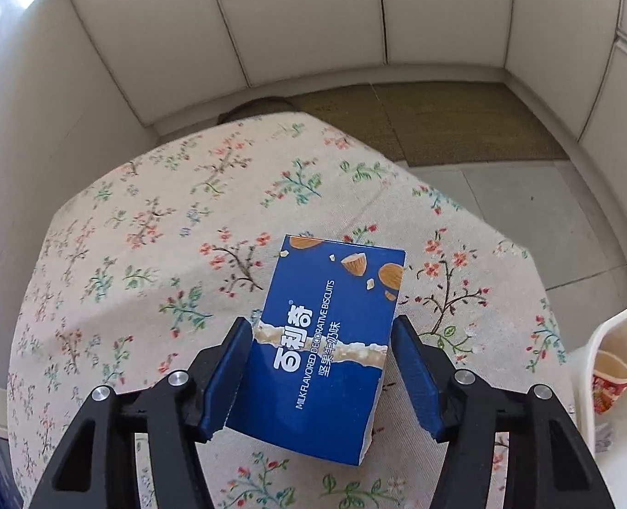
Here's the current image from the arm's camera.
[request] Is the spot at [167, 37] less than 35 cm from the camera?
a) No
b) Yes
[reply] a)
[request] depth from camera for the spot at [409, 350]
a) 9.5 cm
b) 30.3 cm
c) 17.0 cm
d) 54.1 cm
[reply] a)
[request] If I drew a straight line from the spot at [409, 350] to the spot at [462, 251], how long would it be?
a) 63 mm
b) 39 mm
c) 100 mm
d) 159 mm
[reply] c)
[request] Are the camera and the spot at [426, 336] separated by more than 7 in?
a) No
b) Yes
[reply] a)
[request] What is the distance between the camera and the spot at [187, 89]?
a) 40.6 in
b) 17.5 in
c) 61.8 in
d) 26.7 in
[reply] d)
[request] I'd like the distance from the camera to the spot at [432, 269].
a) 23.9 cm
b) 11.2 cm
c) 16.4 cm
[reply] c)
